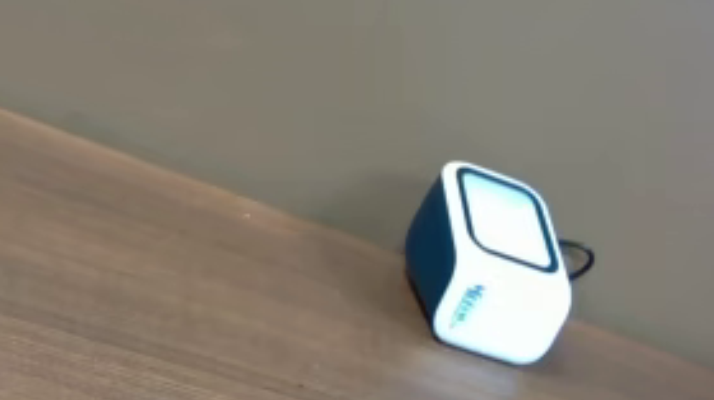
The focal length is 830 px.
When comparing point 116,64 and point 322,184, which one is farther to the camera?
point 322,184

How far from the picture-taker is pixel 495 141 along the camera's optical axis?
67.1 centimetres

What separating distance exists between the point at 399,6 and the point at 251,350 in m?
0.284

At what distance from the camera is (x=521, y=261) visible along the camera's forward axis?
579 millimetres

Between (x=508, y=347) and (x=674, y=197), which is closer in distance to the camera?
(x=508, y=347)

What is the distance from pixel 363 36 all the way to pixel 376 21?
0.014 m

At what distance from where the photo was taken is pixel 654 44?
655 mm

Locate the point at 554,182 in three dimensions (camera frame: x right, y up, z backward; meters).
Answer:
(0.149, 0.013, -0.694)

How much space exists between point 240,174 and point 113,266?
7.91 inches

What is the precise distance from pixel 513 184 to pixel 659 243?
163 millimetres

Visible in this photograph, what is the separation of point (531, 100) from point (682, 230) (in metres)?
0.176

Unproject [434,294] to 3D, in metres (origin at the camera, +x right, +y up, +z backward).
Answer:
(0.049, -0.064, -0.578)

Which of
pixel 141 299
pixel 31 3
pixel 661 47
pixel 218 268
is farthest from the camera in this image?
pixel 661 47

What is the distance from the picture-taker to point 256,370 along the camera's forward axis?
0.444 m

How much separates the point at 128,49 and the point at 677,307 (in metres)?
0.505

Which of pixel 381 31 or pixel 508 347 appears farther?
pixel 381 31

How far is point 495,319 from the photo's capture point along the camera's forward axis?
569 millimetres

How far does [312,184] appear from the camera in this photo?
0.664 metres

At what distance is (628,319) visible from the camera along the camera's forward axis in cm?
76.3

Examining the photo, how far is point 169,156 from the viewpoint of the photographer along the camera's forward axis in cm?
63.6

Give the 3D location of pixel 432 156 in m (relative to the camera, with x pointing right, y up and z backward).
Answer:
(0.054, 0.033, -0.669)

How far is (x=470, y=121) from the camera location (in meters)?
0.661

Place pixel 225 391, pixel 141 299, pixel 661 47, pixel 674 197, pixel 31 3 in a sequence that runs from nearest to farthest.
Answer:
pixel 225 391, pixel 141 299, pixel 31 3, pixel 661 47, pixel 674 197
